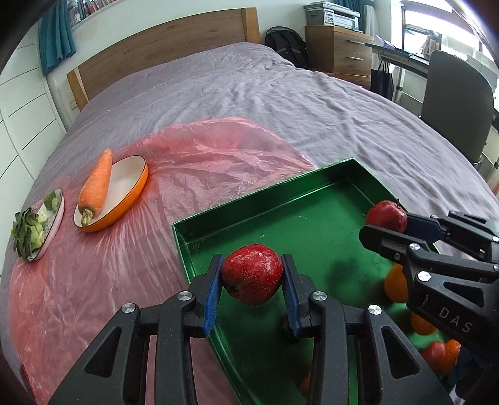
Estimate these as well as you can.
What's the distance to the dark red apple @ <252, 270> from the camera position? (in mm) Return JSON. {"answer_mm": 94}
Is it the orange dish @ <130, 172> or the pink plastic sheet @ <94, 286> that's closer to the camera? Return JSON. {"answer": "pink plastic sheet"}
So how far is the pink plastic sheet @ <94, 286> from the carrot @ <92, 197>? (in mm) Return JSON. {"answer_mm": 136}
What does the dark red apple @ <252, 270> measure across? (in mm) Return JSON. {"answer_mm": 35}
